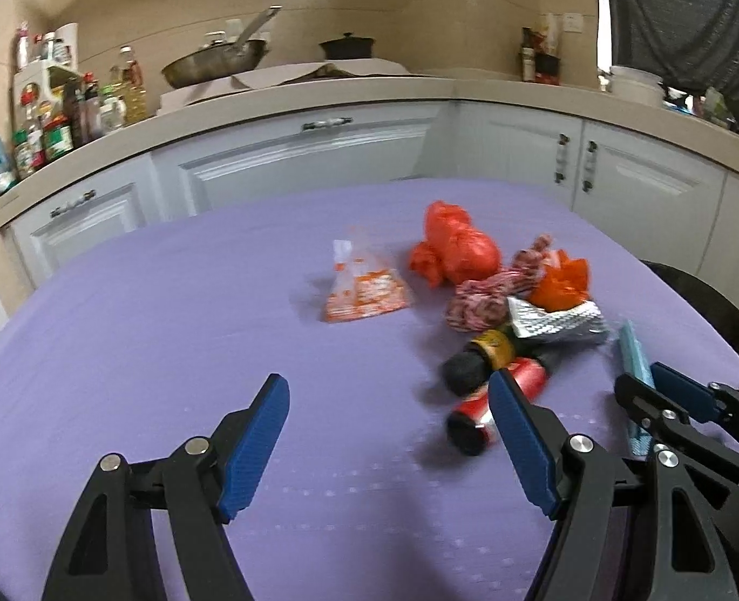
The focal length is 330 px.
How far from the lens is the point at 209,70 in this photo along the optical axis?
0.619m

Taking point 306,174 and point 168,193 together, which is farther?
point 306,174

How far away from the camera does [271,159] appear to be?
0.656 m

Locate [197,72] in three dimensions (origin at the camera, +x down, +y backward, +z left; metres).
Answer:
(-0.578, -0.615, 0.454)

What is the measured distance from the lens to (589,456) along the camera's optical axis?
0.062 meters

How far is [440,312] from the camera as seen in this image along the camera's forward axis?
0.690 ft

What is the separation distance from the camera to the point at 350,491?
0.121 meters

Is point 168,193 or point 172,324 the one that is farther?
point 168,193

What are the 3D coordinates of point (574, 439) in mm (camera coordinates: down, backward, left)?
(37, -69, -53)

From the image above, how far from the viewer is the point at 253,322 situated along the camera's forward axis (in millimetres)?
217

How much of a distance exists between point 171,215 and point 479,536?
73.3 cm

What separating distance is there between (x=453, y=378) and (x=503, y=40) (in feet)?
3.957

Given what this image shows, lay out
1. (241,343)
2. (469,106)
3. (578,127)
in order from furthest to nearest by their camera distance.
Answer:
1. (469,106)
2. (578,127)
3. (241,343)

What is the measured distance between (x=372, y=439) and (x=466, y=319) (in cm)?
8.2

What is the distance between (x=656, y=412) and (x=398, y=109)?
0.833m

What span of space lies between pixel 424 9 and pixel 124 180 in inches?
43.00

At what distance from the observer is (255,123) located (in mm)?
593

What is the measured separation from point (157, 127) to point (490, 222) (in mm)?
616

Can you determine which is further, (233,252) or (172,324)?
(233,252)

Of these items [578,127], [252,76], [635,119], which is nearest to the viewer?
[635,119]

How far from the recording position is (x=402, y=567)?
3.64 inches

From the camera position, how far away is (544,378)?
140 mm

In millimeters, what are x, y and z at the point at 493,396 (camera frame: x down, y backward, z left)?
(35, -109, -44)
